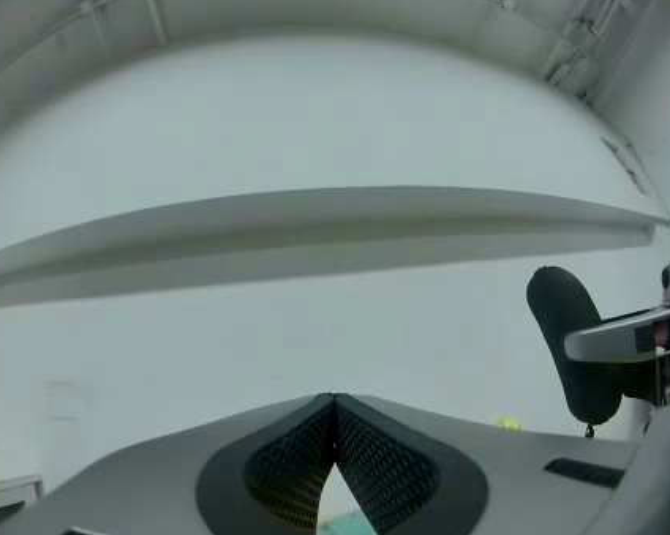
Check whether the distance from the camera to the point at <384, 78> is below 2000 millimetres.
yes

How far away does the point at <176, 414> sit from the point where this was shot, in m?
Estimated at 0.450 metres.

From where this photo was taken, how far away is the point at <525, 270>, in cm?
Roughly 71.2 centimetres from the viewpoint.

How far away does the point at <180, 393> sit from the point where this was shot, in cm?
47.2 centimetres or so.

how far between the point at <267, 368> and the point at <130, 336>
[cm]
Roughly 39.8 centimetres in a straight line.

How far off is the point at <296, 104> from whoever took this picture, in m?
0.700 metres from the camera.

